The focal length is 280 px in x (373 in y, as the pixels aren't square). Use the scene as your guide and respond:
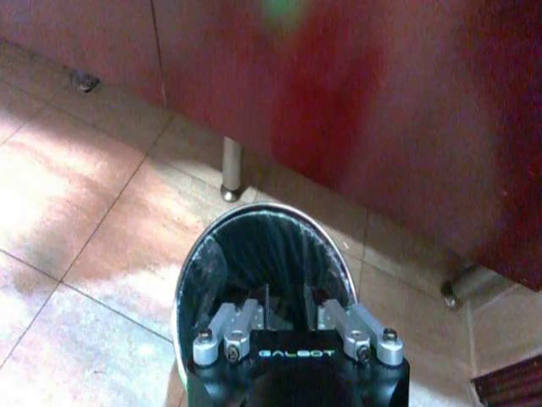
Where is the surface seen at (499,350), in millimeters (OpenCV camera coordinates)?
(460, 216, 555)

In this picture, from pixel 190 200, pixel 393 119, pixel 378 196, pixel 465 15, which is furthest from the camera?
pixel 190 200

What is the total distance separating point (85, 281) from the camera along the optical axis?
0.536 meters

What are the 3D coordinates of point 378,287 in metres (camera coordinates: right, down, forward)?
(0.248, 0.139, 0.646)

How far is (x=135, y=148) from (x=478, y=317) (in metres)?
0.878

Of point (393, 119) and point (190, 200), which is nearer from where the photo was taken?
point (393, 119)

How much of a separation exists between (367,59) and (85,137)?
67.5cm

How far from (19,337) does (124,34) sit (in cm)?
43.4

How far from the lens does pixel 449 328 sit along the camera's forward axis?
0.631 metres

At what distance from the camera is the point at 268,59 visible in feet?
1.342

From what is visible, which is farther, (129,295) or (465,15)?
(129,295)

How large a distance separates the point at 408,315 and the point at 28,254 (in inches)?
31.75

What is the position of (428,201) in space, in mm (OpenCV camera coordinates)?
(260, -9, 456)

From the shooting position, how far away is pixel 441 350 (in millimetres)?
604

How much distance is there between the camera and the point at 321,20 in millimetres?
357

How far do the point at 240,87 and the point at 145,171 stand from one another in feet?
1.144

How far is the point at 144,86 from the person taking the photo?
51.6cm

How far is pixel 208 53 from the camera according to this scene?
1.429 feet

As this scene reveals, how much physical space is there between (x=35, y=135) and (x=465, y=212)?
36.39 inches

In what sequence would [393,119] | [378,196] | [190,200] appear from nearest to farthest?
1. [393,119]
2. [378,196]
3. [190,200]

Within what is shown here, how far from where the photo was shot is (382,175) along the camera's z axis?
1.497 feet

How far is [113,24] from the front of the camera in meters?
0.461
